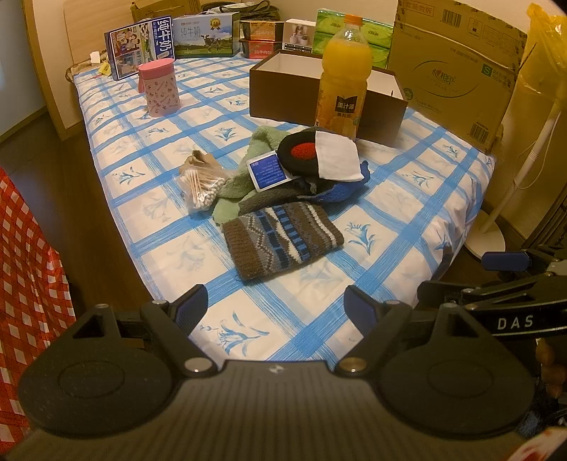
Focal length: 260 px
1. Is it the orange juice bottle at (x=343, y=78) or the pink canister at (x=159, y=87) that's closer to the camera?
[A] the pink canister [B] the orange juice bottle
B
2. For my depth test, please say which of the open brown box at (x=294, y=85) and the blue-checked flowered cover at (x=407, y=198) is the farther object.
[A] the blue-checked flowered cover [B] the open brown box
B
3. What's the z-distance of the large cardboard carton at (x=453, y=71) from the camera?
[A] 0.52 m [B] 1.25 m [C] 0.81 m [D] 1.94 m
A
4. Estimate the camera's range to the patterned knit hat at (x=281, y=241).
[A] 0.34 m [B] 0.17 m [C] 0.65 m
A
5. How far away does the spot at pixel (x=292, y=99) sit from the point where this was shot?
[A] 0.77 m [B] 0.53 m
B
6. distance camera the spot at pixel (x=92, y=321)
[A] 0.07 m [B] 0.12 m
A
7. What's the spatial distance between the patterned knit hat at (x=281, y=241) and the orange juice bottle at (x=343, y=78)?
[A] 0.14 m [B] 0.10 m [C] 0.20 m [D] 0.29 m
D
